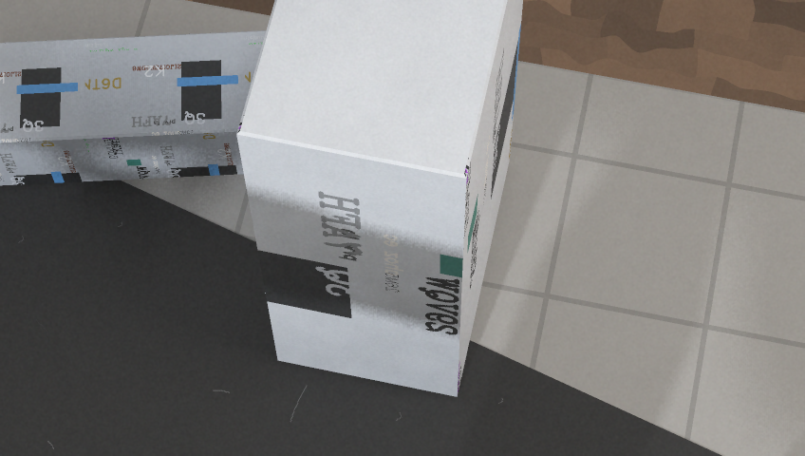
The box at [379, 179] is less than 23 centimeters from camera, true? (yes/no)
no
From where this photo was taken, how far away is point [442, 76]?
55.4 centimeters
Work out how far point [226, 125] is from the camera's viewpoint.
70.3 centimeters
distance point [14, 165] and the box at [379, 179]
21.1 centimeters
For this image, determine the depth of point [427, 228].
57.6 centimeters
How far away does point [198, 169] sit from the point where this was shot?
72.8 centimeters
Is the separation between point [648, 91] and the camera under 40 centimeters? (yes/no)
no
